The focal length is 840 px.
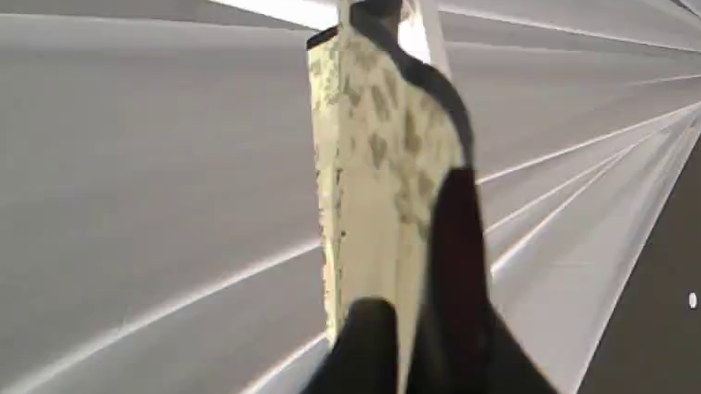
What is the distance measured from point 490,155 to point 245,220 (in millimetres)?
433

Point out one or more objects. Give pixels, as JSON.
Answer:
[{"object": "cream fan", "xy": [378, 169]}]

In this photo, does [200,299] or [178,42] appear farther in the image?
[200,299]

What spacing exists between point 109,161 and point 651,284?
11.138ft

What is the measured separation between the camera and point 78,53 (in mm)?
1256

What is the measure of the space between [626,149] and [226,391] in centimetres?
89.0

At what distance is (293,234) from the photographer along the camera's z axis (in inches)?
57.58

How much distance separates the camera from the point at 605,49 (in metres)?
1.433

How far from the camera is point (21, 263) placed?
4.610 feet

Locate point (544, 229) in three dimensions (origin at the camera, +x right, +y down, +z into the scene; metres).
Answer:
(0.365, 0.061, 1.563)

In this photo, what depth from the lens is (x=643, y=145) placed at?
1.562 meters

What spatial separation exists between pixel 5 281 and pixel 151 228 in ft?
0.799

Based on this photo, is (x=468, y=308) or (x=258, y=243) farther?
(x=258, y=243)

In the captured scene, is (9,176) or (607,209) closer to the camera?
(9,176)

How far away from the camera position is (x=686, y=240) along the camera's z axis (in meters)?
3.856

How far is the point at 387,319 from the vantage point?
10.9 centimetres

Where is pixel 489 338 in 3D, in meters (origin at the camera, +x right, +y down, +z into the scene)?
(0.016, 0.017, 0.099)

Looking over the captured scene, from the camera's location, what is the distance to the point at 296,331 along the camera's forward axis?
158.3 cm
